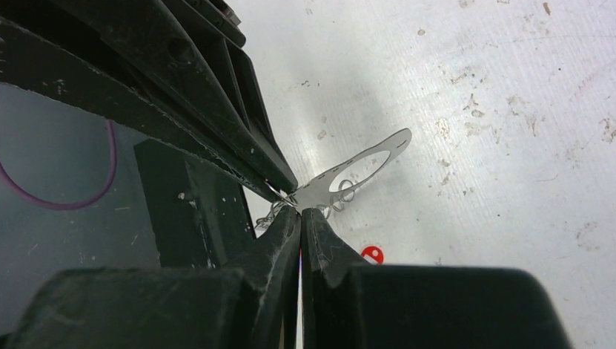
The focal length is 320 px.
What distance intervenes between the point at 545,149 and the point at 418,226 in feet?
0.432

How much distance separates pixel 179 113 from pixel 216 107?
1.5 cm

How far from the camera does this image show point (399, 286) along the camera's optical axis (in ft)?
0.106

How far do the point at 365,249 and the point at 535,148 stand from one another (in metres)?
0.183

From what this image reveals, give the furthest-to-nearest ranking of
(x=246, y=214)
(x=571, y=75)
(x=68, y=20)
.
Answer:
(x=246, y=214) > (x=571, y=75) > (x=68, y=20)

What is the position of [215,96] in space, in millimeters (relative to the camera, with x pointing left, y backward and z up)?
(36, -123, 30)

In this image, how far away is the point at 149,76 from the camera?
11.6 cm

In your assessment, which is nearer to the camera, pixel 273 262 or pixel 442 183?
pixel 273 262

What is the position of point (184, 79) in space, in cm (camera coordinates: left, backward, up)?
(4.5, -11.7, 3.5)

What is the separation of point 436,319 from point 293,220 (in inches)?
3.79

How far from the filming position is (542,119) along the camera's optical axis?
289mm

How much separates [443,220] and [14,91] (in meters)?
0.652

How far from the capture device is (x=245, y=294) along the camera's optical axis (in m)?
0.043

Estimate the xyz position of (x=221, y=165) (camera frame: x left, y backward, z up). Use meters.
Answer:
(0.038, -0.140, 0.004)

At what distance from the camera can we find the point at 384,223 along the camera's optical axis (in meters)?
0.326

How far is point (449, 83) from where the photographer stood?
31.4 cm

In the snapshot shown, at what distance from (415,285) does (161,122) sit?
118 millimetres

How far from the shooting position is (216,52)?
148 mm

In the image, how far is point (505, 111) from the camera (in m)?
0.299

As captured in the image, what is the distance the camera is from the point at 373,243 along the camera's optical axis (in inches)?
12.91

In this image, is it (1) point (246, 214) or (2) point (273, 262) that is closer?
(2) point (273, 262)

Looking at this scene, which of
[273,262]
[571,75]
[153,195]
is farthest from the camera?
[153,195]

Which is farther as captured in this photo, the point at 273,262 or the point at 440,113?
the point at 440,113
